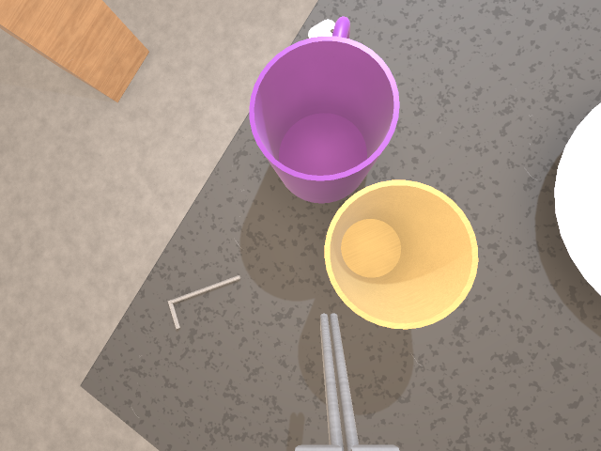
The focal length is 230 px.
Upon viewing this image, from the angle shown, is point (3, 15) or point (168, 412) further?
point (3, 15)

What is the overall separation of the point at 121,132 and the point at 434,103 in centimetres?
139.3

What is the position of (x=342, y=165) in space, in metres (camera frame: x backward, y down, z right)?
(-0.204, -0.053, 0.037)

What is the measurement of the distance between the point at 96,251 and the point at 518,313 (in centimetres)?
146.8

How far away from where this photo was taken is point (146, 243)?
1.07 meters

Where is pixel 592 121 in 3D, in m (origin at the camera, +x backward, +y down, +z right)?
(-0.172, -0.079, 0.221)

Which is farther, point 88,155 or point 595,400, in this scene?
point 88,155

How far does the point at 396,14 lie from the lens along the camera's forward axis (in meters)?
0.21

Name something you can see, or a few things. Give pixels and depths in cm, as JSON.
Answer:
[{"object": "hex key", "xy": [195, 293], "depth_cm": 21.0}, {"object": "cup", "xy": [401, 254], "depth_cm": 19.3}, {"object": "mug", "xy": [324, 114], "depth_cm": 20.8}]

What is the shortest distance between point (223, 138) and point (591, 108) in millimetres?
1105

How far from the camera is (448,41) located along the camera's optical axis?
206 millimetres

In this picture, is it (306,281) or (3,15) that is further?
(3,15)

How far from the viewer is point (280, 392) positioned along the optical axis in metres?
0.20

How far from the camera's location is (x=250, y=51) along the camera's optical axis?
1077mm

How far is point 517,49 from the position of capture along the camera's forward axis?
19.9cm

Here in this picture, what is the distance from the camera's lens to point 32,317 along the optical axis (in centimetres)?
110.0

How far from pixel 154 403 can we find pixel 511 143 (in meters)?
0.40

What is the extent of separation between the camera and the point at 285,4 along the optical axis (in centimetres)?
107.4
